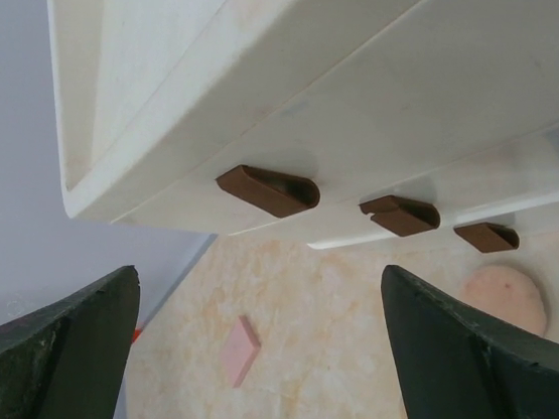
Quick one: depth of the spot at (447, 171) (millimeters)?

169 millimeters

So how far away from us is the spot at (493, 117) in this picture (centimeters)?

12.6 centimeters

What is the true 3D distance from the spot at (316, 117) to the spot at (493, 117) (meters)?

0.051 meters

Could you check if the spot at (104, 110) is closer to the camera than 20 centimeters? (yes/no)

no

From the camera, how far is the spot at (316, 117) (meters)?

0.124 meters

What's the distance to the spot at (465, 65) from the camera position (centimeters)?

10.2 centimeters

